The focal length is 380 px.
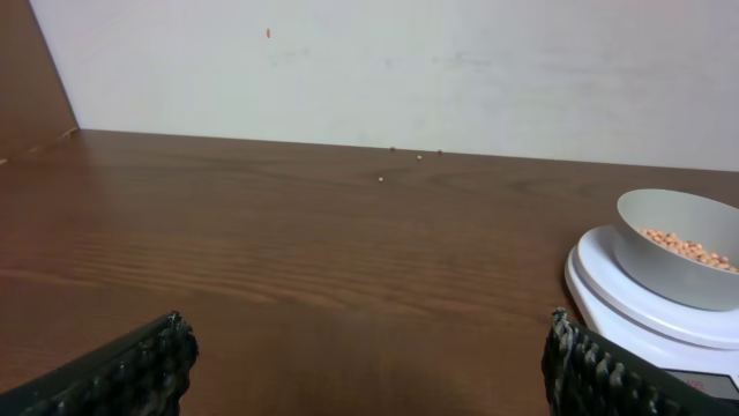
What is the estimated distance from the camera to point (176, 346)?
0.297ft

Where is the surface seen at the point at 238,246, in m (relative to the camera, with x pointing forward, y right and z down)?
(0.389, -0.139, 0.039)

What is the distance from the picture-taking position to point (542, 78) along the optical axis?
0.54 metres

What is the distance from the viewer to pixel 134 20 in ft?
1.79

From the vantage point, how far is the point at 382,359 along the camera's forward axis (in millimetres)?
279

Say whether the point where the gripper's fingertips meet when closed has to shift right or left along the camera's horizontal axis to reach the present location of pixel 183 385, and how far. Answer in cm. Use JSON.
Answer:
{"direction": "left", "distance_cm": 4.8}

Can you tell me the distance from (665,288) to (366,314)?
23.0 centimetres

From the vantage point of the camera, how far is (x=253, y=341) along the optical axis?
290mm

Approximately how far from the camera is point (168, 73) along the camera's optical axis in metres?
0.58

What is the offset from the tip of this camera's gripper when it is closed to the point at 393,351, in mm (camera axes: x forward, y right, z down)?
(190, 16, 75)

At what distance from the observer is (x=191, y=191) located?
48.4 centimetres

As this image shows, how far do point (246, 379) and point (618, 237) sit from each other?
1.030 feet

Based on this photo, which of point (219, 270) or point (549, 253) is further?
point (549, 253)

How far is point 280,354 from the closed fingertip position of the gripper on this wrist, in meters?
0.21

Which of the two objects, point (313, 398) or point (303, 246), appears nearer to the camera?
point (313, 398)

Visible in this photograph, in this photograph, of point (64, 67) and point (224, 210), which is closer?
point (224, 210)

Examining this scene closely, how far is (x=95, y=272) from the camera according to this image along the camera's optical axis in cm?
35.0

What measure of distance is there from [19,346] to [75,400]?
1.032 ft

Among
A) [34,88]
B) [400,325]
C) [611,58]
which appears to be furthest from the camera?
[34,88]

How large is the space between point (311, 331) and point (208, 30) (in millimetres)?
474

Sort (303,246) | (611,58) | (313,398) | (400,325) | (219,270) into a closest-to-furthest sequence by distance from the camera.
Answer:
(313,398) → (400,325) → (219,270) → (303,246) → (611,58)

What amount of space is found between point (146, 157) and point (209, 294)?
343 millimetres

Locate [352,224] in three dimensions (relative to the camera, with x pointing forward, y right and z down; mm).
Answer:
(430, -23, 18)

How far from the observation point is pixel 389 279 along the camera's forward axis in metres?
0.35

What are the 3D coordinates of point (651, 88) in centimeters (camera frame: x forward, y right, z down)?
(53.5, 40.2, -17.3)

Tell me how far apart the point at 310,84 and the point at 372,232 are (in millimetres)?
284

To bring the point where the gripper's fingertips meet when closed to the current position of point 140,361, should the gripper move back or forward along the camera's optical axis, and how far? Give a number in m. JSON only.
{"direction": "back", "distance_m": 0.017}
